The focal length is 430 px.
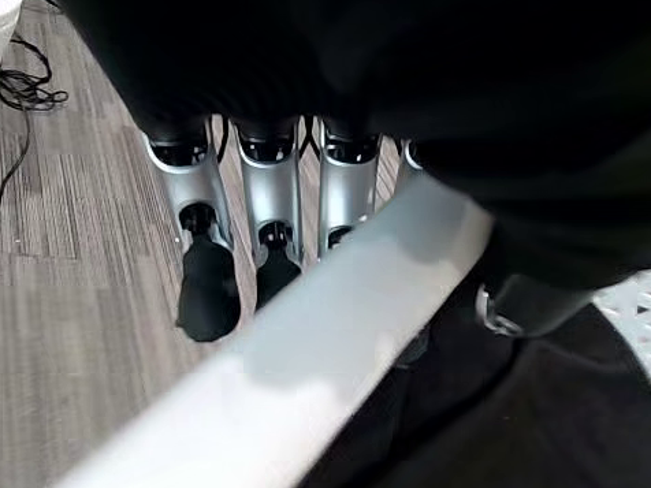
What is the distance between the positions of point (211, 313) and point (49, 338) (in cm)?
73.0

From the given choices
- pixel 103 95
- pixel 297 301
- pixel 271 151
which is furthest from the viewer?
pixel 103 95

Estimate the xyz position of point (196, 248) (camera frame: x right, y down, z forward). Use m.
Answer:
(-0.038, 0.002, 0.125)

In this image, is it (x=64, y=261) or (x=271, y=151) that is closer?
(x=271, y=151)

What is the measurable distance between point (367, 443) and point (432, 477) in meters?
0.03

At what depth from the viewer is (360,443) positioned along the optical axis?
142 millimetres

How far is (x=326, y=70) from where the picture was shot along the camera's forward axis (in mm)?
66

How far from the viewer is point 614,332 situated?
210 mm

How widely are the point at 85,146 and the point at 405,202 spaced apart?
1.09 meters

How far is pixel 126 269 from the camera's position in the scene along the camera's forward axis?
2.839 feet

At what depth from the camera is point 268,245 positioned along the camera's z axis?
14.7 centimetres

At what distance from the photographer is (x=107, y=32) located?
0.07 m

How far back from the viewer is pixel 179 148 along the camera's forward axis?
11.2cm

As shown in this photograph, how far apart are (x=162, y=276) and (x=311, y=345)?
906 millimetres

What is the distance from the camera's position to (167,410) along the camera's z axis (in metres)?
0.06

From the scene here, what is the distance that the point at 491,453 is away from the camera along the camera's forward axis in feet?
0.51

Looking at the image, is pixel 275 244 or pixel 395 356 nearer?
pixel 395 356

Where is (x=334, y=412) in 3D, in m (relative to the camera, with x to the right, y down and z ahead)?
(0.002, 0.030, 0.072)

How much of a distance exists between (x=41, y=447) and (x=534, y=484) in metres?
0.69

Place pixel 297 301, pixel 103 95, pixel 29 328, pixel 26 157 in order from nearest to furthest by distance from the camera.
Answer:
pixel 297 301 → pixel 29 328 → pixel 26 157 → pixel 103 95

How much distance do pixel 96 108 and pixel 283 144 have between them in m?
1.15

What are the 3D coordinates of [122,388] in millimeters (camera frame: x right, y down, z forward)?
(-352, 252, 711)

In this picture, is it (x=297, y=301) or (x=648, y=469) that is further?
(x=648, y=469)
